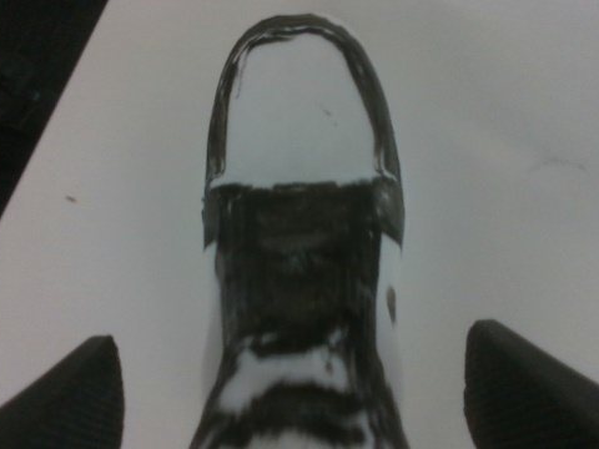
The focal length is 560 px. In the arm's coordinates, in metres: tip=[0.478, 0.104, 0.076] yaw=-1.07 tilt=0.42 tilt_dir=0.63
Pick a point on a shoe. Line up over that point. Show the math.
Shoe: at (300, 250)
Where the gripper would land: (304, 363)
Error right in the picture ≈ 0.000 m
Error up in the picture ≈ 0.024 m
Picture right, in the arm's axes = (cos(yaw), sin(yaw)) = (cos(-1.07), sin(-1.07)) = (0.480, -0.877)
Picture up, in the arm's axes = (-sin(yaw), cos(yaw)) = (0.877, 0.480)
Move = error right × picture right + error up × picture up = 0.000 × (0.480, -0.877) + 0.024 × (0.877, 0.480) = (0.021, 0.012) m
Goal = tip + move = (0.478, 0.104) + (0.021, 0.012) = (0.499, 0.116) m
Distance to move = √(0.021² + 0.012²) = 0.024 m
Lined up before moving (within 0.02 m)? 0.024 ≥ 0.02, so no
